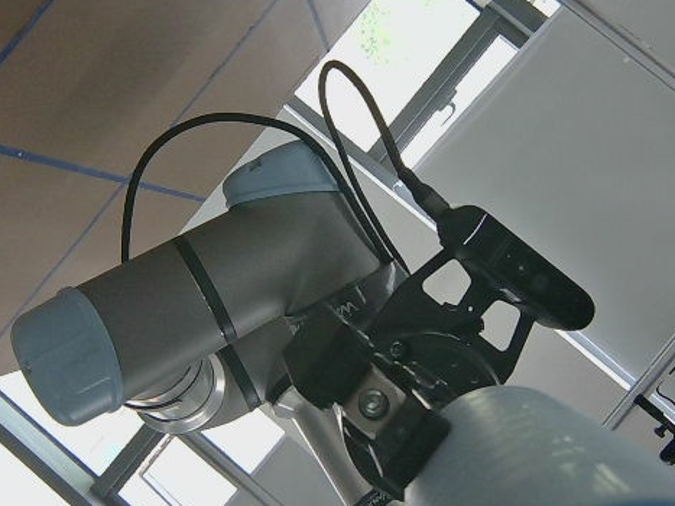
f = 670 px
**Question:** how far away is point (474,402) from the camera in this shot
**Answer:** 0.187 m

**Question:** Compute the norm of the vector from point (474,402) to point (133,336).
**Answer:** 0.271 m

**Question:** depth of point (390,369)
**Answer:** 0.222 m

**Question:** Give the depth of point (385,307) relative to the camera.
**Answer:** 0.363 m

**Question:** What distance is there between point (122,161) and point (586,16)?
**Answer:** 0.926 m

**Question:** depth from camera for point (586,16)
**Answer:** 1.287 m

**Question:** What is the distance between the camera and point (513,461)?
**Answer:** 0.147 m

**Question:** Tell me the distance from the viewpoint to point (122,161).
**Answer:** 0.929 m

